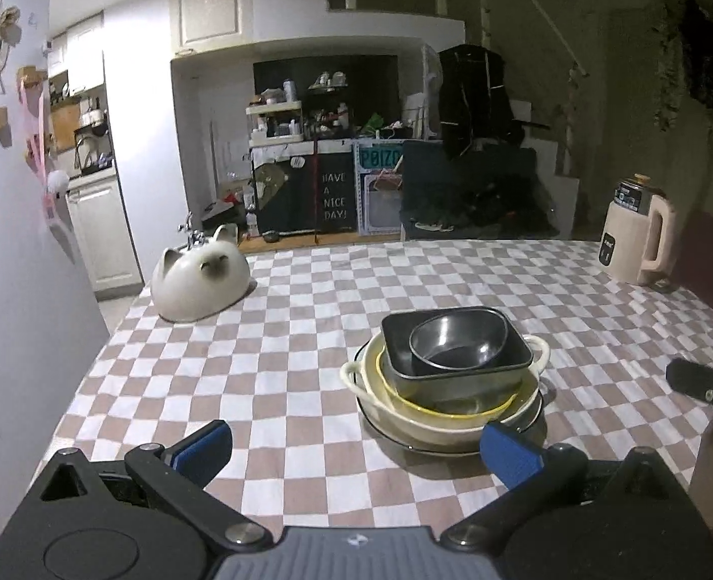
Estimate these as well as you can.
Question: Can you tell how far the spot at pixel column 609, row 404 is from the camera?
Answer: 0.37 meters.

Question: Estimate depth: the spot at pixel column 507, row 215.
Answer: 2.00 meters.

Question: Who's farther from the camera here, the spot at pixel column 229, row 85 or the spot at pixel column 368, row 319?
Answer: The spot at pixel column 229, row 85.

